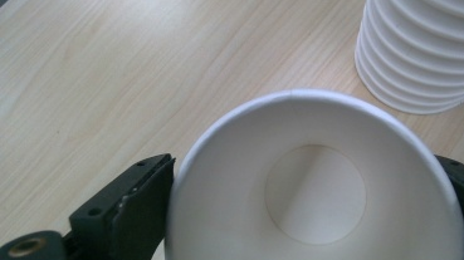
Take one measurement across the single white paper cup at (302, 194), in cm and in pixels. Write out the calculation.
Physical size ≈ 7.5 cm
Edges: (171, 194), (454, 194)
Size in pixels = 454 − 171 = 283 px
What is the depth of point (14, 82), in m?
0.238
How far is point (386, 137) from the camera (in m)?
0.076
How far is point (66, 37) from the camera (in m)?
0.246
